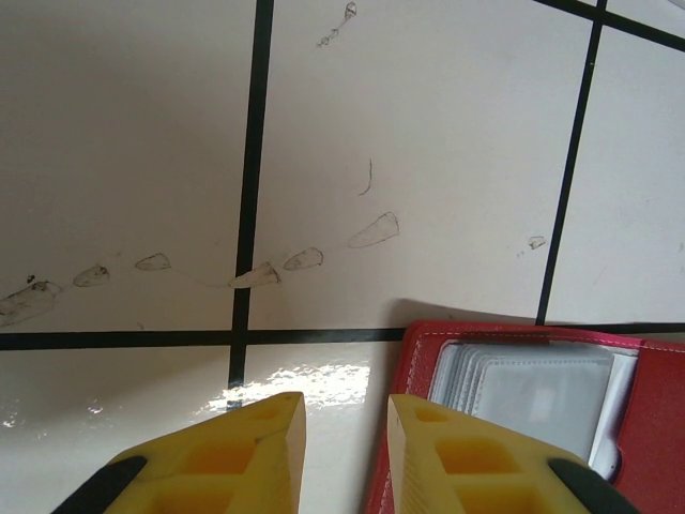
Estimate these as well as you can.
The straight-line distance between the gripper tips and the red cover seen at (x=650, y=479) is 15.6 cm.
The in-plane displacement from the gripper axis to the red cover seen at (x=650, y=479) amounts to 12.4 cm to the right and 8.3 cm down.
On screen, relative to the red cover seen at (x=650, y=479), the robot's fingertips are higher.
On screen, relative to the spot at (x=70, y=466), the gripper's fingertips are higher.
